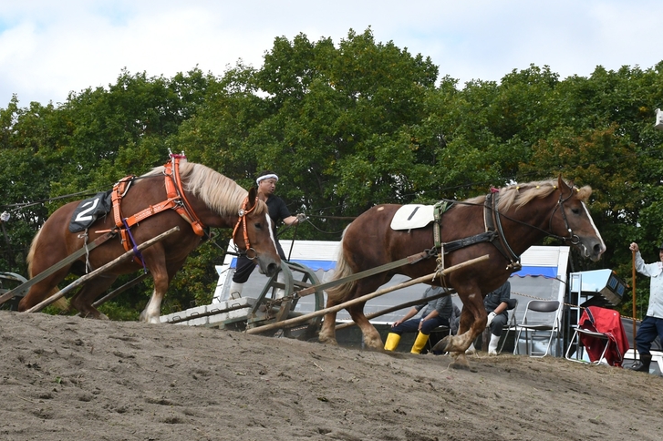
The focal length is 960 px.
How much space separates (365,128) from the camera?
30.5 m

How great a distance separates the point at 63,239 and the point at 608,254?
845 inches

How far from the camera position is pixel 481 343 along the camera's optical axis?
17.0 m

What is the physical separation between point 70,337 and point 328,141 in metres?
23.1

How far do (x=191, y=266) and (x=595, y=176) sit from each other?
472 inches

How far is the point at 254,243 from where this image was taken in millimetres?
9723

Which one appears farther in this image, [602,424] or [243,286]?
[243,286]

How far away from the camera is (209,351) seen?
7.95 m

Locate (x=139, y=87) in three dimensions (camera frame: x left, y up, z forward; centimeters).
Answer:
(771, 535, 3824)

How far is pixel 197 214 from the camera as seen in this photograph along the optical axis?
9.82m

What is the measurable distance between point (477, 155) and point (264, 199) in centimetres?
1770

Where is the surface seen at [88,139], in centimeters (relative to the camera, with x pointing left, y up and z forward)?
(929, 308, 3639)

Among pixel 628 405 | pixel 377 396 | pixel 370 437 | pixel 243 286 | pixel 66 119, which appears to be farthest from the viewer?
pixel 66 119

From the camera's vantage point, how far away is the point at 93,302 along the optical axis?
432 inches

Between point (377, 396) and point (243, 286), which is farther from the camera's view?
point (243, 286)

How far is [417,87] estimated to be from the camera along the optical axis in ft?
107

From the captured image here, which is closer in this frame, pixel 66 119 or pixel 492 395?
pixel 492 395

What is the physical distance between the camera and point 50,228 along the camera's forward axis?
34.6ft

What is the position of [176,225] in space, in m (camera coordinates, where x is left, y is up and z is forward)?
(1.58, -0.05, 9.73)

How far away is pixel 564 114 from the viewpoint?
30930 millimetres

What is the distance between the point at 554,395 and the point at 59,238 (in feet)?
17.9

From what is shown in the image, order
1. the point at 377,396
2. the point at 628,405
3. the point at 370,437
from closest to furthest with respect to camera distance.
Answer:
the point at 370,437, the point at 377,396, the point at 628,405

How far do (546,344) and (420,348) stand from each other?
457 cm
